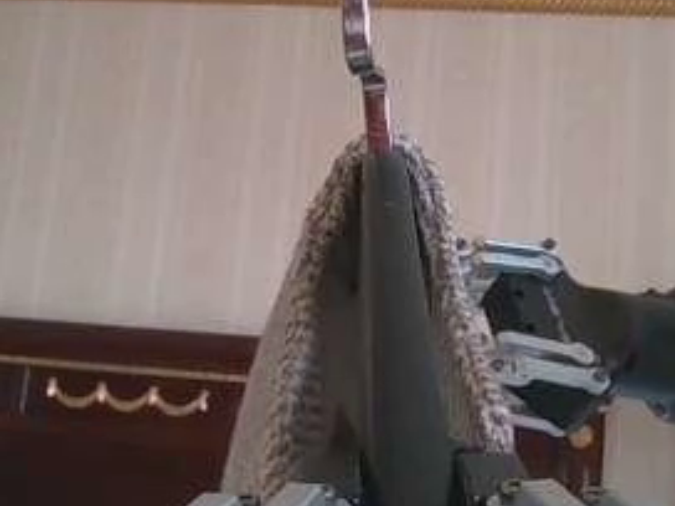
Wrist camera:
How much distance separates the camera from pixel (125,65)? 2.24 m, roughly.
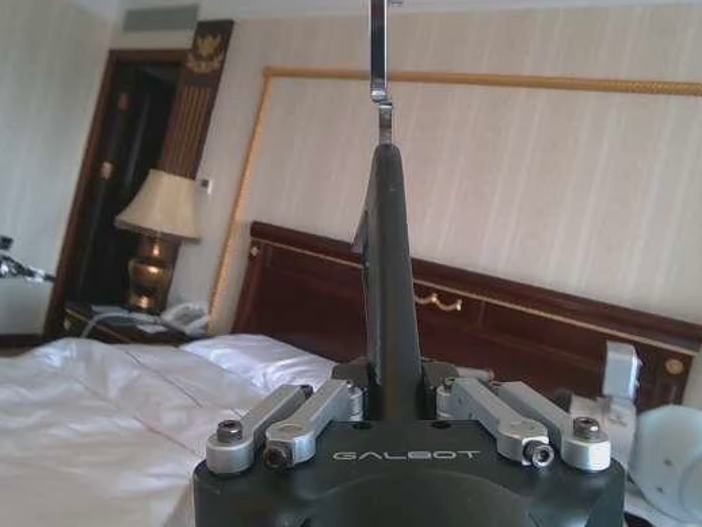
How much distance separates the camera from pixel (502,226)? 2.07 m, roughly.
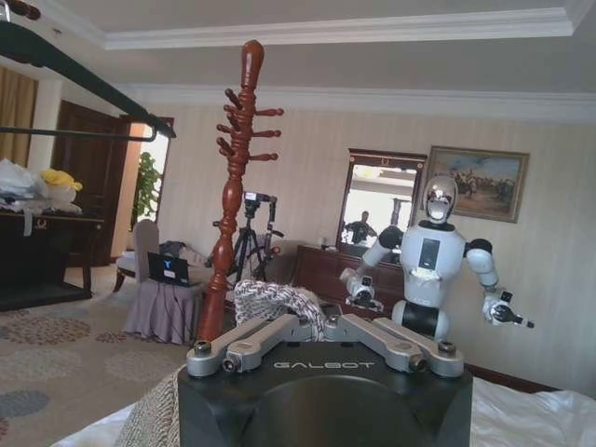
How much distance separates the camera from pixel (188,46)? 3.30 m, roughly.
